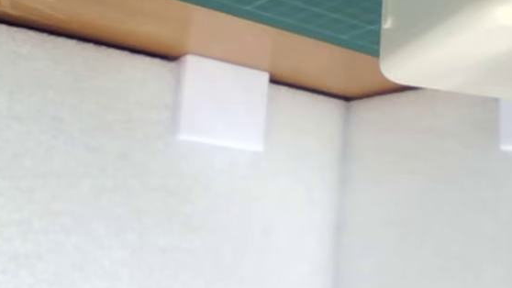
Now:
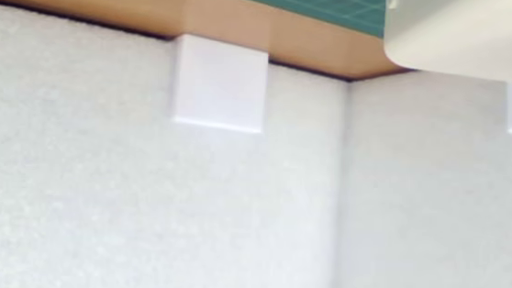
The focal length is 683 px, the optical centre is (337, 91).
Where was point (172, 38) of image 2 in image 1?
[176, 58]
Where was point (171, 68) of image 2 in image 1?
[175, 87]
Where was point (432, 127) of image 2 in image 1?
[428, 144]
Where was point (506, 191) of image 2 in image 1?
[500, 205]
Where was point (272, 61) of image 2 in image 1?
[272, 81]
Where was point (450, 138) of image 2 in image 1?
[445, 155]
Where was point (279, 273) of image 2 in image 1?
out of view
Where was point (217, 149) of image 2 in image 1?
[219, 166]
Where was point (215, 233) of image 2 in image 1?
[217, 248]
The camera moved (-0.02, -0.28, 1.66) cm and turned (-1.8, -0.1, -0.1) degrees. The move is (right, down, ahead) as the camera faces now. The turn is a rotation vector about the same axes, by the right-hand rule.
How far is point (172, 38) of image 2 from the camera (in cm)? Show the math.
In image 1: (176, 58)
Lens distortion: small
Corrected for the turn = (176, 58) rotated by (1.8, 0.1, 0.1) degrees = (177, 36)
Shift in x = 177 − 172 = 5 px, too small to triangulate
Estimated depth ≈ 50.3 cm
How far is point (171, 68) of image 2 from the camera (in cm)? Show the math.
In image 1: (175, 87)
Lens distortion: small
Corrected for the turn = (175, 87) rotated by (1.8, 0.1, 0.1) degrees = (176, 65)
Shift in x = 176 − 171 = 5 px, too small to triangulate
Estimated depth ≈ 50.2 cm
